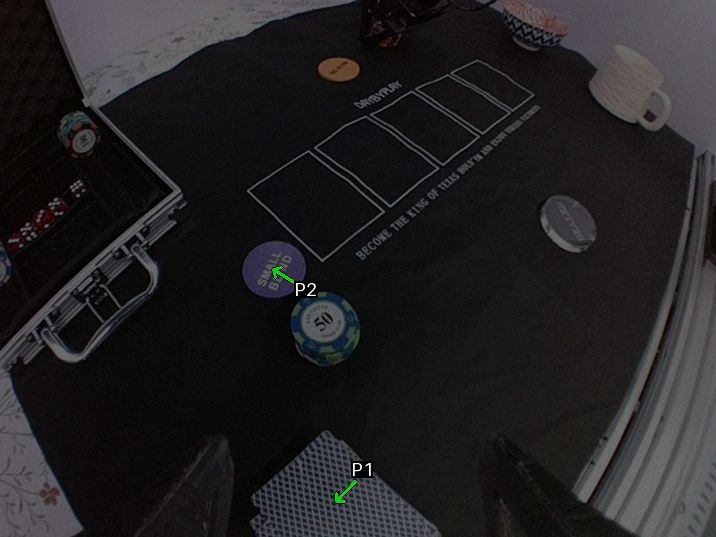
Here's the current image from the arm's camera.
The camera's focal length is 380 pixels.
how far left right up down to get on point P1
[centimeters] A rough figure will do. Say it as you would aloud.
One centimetre to the left, then eleven centimetres down.

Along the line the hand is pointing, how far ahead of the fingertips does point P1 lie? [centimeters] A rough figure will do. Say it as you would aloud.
Five centimetres.

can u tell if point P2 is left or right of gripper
Left.

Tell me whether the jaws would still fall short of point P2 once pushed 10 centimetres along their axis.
Yes.

